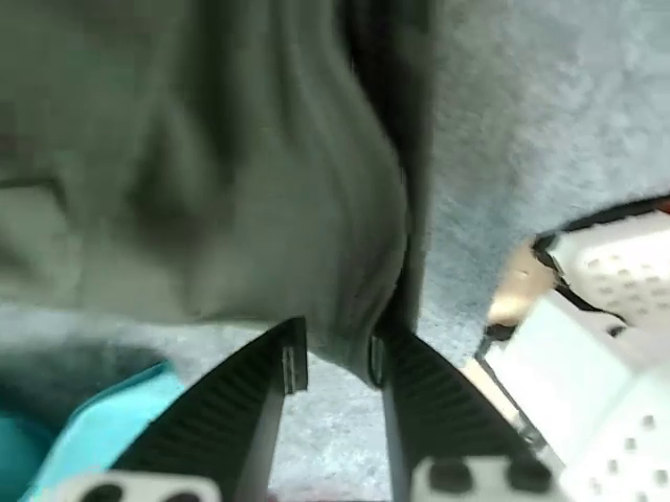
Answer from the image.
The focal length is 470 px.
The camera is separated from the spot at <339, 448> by 22.8 cm.
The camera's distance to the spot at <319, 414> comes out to 21.4 cm.
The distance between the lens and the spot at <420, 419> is 9.2 cm.
